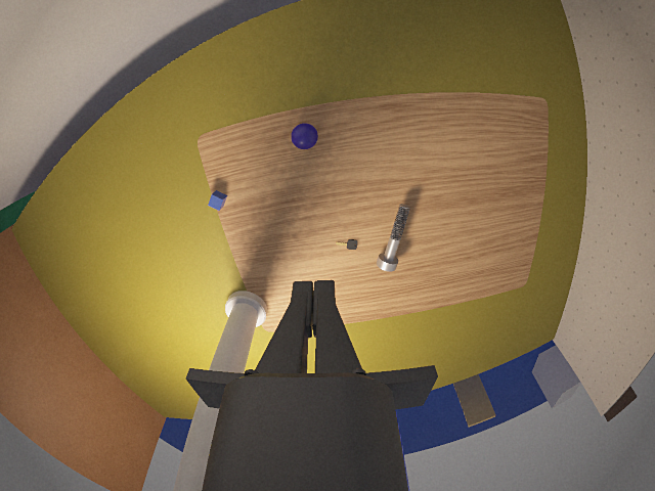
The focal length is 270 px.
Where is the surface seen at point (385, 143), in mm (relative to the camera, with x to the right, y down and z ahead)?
(91, -160, 392)

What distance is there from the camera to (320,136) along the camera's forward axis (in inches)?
15.26

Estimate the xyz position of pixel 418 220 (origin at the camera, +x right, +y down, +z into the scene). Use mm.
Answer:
(160, -44, 454)

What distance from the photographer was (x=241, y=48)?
12.46 inches

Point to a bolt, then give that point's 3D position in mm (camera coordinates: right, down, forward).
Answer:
[395, 236], at (115, -15, 440)

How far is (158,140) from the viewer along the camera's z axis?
0.38 metres

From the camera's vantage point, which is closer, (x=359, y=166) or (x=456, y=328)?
(x=359, y=166)

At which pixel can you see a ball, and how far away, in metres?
(304, 136), 0.351 metres

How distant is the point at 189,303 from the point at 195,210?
0.23 m

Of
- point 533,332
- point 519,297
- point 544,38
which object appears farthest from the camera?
point 533,332

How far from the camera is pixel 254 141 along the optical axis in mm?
389

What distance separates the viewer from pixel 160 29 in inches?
11.66

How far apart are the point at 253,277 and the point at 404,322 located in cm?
34.5

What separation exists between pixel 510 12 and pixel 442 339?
73.3cm

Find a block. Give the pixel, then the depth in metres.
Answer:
(217,199), 0.410 metres

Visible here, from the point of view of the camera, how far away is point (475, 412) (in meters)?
1.76

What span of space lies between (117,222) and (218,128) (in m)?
0.32

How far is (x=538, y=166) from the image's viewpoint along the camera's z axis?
1.300ft

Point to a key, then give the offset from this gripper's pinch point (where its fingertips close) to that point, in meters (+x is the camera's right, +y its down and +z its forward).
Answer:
[349, 243], offset (0.046, -0.026, 0.327)

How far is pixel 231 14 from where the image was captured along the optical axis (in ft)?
1.22

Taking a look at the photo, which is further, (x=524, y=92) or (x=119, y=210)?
(x=119, y=210)
